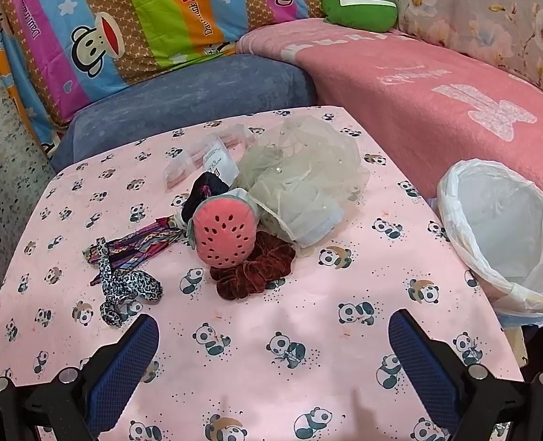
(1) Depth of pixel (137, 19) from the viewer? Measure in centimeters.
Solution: 70
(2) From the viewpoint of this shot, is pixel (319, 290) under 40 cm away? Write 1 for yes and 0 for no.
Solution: 1
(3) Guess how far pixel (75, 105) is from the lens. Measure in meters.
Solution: 0.77
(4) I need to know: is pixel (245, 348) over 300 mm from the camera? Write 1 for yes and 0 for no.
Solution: 0
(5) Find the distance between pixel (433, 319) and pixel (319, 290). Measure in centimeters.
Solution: 12
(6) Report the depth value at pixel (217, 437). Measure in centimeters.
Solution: 18
